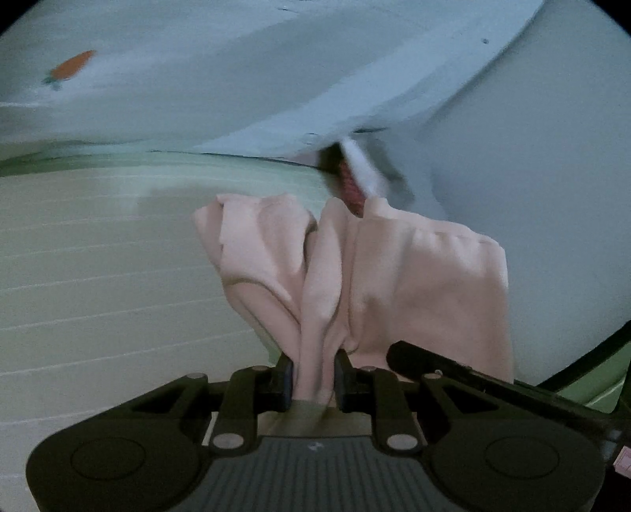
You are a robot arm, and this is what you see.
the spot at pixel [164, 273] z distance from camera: 27.1 centimeters
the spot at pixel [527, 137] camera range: 45.8 centimeters
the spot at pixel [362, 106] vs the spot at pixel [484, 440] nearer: the spot at pixel [484, 440]
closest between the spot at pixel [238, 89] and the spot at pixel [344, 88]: the spot at pixel [238, 89]
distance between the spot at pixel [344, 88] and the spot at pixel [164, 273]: 42.9 centimeters
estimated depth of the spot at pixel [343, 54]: 36.1 centimeters
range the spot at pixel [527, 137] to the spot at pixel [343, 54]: 43.9 centimeters
